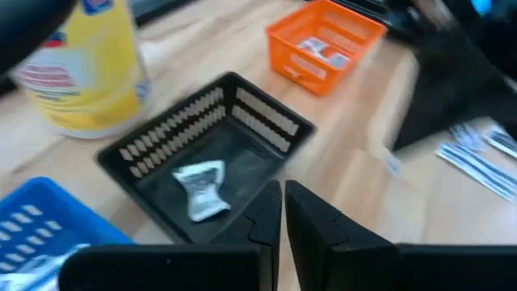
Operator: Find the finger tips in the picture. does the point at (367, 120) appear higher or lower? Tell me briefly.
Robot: The point at (367, 120) is higher in the picture.
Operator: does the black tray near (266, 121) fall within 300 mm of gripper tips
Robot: Yes
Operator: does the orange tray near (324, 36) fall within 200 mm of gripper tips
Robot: No
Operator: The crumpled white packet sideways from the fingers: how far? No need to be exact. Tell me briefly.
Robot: Maybe 69 mm to the left.
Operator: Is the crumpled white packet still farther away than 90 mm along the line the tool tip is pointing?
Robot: Yes
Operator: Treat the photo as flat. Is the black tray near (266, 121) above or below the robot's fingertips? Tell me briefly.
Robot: The black tray near (266, 121) appears above the robot's fingertips in the photo.
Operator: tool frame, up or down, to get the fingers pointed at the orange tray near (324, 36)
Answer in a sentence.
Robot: Move up.
